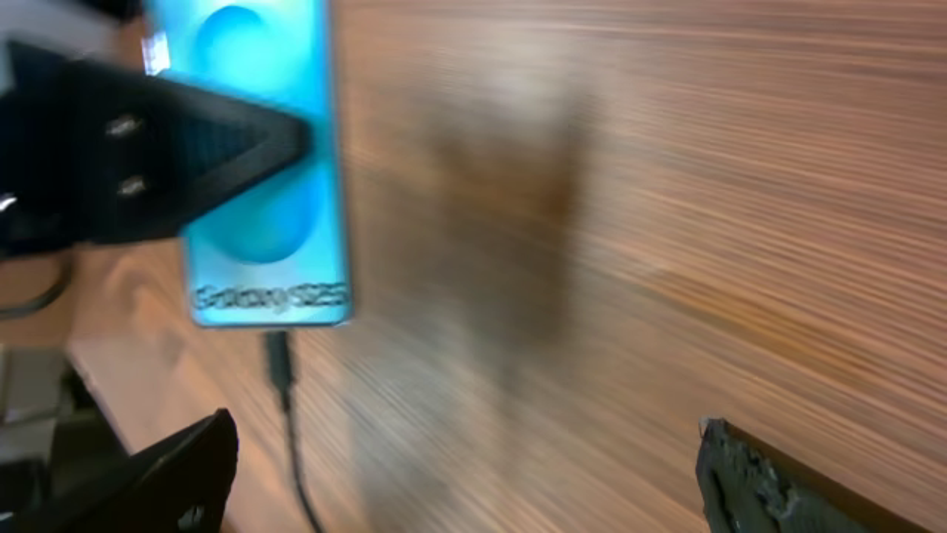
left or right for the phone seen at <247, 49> left
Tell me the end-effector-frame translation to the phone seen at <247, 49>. left: 0.079 m, up: 0.070 m, forward: 0.112 m
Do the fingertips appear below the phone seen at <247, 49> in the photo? yes
